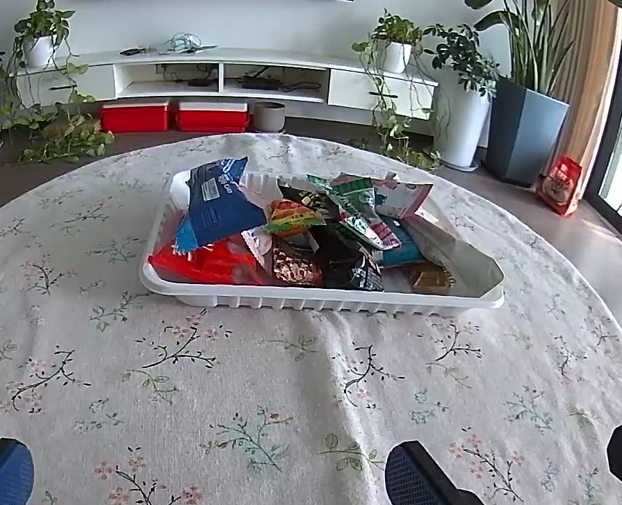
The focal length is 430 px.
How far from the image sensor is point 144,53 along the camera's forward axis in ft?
6.039

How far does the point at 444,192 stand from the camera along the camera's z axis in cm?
56.8

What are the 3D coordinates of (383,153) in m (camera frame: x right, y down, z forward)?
(0.358, -0.473, 1.996)

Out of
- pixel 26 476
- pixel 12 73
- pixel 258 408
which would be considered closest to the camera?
pixel 26 476

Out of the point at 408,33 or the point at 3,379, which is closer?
the point at 3,379

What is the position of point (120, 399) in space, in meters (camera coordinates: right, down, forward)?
(-0.108, 0.084, 0.219)

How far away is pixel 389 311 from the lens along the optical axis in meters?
0.325

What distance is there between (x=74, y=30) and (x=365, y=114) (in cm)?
161.4

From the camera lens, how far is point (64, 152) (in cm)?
171.2

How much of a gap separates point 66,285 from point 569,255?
76.59 inches

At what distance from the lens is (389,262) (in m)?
0.356

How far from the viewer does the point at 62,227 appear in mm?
363

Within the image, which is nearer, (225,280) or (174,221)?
(225,280)

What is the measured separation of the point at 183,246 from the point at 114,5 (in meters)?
2.169

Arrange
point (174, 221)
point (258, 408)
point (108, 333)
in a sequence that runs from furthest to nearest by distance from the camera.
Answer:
point (174, 221)
point (108, 333)
point (258, 408)

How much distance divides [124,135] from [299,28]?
1.064 meters

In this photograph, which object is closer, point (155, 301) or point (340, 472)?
point (340, 472)

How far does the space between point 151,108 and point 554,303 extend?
6.664 feet

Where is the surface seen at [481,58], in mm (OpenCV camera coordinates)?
(922, -1012, 1943)

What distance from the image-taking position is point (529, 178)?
7.243 ft

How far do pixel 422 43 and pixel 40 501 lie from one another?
2349 mm

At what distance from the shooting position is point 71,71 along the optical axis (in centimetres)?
164.4

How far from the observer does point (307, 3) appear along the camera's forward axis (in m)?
1.985
